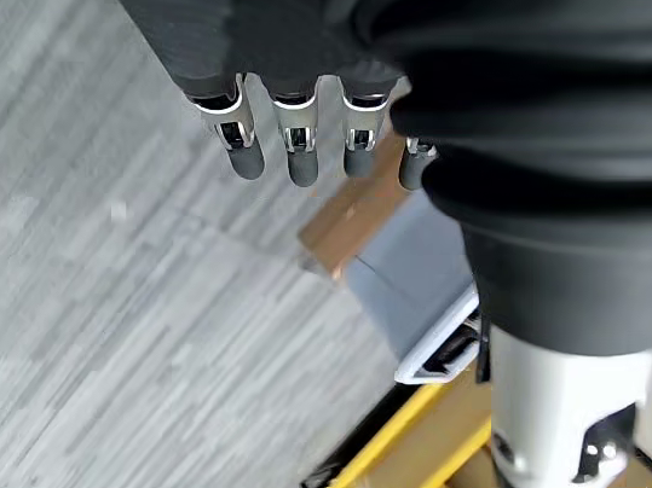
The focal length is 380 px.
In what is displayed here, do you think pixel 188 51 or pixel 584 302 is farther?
pixel 188 51

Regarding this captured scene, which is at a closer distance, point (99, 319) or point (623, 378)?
point (623, 378)

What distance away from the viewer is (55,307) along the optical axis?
674 millimetres

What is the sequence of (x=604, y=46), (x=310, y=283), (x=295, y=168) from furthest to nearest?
(x=310, y=283), (x=295, y=168), (x=604, y=46)

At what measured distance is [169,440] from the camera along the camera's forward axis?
3.688ft

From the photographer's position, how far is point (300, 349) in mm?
1294

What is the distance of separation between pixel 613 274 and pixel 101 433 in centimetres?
114.8

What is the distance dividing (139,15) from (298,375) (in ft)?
4.645

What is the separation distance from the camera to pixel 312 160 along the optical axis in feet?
0.603

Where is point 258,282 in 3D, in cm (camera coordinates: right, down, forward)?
(-17.2, 9.8, 95.7)

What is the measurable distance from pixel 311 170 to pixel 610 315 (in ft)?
0.472

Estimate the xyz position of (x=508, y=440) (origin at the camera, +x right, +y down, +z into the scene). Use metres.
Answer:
(0.046, 0.050, 0.094)

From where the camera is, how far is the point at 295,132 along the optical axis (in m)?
0.164

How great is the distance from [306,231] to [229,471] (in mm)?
1169

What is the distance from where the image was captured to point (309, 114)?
0.156 metres

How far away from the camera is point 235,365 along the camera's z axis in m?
1.107

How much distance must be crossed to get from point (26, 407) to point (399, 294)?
78.3 centimetres

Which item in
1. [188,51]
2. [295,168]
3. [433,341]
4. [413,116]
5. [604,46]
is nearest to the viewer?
[604,46]

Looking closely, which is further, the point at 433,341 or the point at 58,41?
the point at 433,341

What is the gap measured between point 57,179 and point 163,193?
0.502 feet

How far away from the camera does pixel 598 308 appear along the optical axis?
0.218ft

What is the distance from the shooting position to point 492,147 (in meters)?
0.063

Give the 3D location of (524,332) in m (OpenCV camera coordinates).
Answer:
(0.041, 0.018, 0.078)
